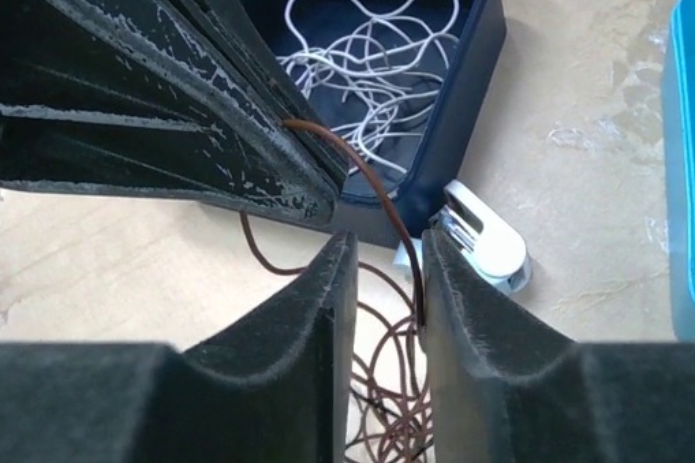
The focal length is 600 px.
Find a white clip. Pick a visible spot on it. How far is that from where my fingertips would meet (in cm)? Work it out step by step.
Where the fingertips would meet: pixel (388, 239), depth ≈ 15.0 cm
White clip: pixel (490, 243), depth ≈ 29.4 cm
Ahead = object depth - fingertip depth = 29.4 - 15.0 = 14.4 cm
Right of the fingertips ≈ 4.9 cm
Down from the fingertips ≈ 1.7 cm
Total distance = √(ahead² + right² + down²) = √(14.4² + 4.9² + 1.7²) = 15.3 cm
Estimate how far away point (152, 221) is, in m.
0.40
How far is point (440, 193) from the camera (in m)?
0.33
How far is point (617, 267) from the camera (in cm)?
29.9
